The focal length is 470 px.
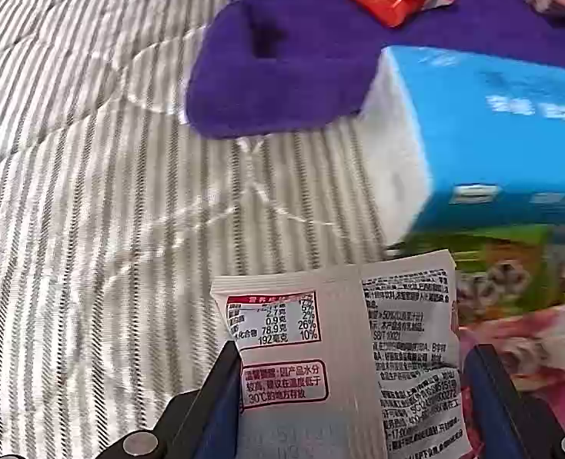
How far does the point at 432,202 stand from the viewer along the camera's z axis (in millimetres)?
170

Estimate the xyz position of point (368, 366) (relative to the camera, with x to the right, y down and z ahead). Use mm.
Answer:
(20, 33, 111)

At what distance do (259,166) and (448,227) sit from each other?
0.10 meters

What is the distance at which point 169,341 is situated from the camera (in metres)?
0.18

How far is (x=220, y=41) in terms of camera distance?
0.23 m

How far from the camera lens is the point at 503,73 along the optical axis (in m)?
0.20

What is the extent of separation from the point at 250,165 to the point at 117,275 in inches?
3.32

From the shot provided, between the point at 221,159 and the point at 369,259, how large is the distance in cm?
8.8

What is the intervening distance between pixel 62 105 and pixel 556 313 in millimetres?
265

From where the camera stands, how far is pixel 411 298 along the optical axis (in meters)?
0.11

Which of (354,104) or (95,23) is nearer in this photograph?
(354,104)

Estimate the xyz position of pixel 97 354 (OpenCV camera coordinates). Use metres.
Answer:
(-0.077, 0.050, 0.178)

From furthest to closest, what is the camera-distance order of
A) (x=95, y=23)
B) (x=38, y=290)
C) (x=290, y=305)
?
(x=95, y=23)
(x=38, y=290)
(x=290, y=305)

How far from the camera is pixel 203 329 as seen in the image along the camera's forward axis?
7.37 inches

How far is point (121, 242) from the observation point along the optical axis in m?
0.21

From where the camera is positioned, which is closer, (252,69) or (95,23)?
(252,69)

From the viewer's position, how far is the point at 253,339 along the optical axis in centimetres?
11.6
